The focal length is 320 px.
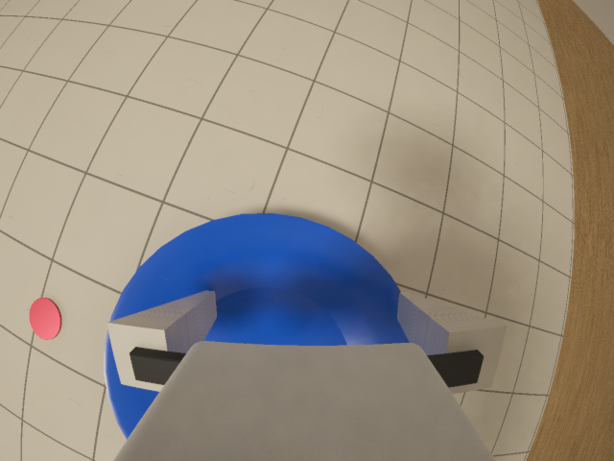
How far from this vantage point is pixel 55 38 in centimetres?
16.5

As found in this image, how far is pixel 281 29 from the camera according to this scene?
20.5 centimetres

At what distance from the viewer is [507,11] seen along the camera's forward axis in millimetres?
294

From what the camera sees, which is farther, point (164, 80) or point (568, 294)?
point (568, 294)

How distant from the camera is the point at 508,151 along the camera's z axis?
0.233 meters

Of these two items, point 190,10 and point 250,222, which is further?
point 190,10

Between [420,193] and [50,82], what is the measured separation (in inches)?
11.03

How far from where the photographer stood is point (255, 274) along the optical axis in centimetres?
16.4

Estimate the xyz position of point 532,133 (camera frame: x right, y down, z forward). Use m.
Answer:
(0.223, -0.096, 0.248)

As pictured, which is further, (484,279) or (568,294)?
(568,294)

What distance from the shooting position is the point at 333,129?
19.7 cm

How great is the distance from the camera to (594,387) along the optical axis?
1247 millimetres

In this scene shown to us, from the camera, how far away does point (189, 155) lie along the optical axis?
0.175 metres

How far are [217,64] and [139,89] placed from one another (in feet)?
0.180

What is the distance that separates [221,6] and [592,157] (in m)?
2.518

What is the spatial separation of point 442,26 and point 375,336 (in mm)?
287

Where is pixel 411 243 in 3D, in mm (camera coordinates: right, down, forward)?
(66, 8, 195)

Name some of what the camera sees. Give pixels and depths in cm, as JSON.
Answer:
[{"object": "coin", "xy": [45, 318], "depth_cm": 13.7}]
